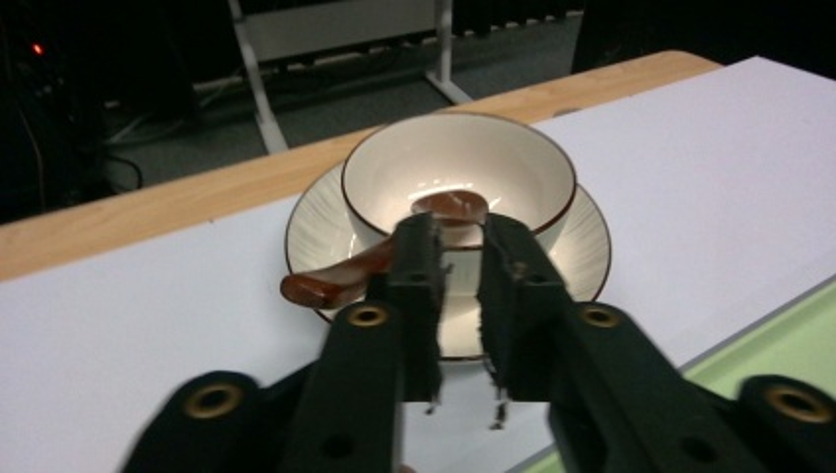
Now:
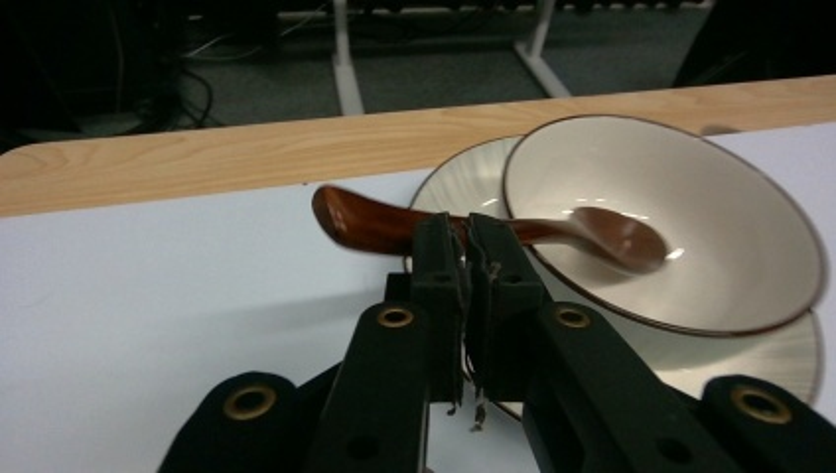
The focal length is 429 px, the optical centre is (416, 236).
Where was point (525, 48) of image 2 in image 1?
[435, 75]
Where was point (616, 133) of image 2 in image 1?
[438, 126]
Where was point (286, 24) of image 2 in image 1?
[204, 95]
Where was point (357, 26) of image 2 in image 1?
[276, 84]
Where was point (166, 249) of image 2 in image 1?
[91, 297]
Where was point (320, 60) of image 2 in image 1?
[244, 121]
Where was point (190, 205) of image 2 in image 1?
[110, 258]
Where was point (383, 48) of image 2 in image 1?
[303, 99]
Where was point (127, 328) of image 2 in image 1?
[62, 365]
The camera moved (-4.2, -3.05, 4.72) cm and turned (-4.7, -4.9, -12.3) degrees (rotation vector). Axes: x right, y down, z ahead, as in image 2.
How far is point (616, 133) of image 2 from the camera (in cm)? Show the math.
Same point in image 1: (438, 126)
Lens distortion: small
Without the rotation = (438, 126) rotated by (4.7, 4.9, 12.3) degrees = (503, 98)
Parallax in x = 503 - 616 = -113 px
Pixels from centre = 503 - 416 = 87 px
Depth = (focal length * move right - pixels from centre * move ahead) / parallax = (429 * (-4.2) - 87 * 4.72) / (-113) = (-1801.8 - 410.64) / (-113) = -2212.44 / (-113) = 19.6 cm
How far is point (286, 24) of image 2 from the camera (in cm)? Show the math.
Same point in image 1: (204, 95)
Lens distortion: small
Without the rotation = (204, 95) rotated by (4.7, 4.9, 12.3) degrees = (279, 22)
Parallax in x = 279 - 286 = -7 px, too small to triangulate
Estimated depth ≈ 177.2 cm
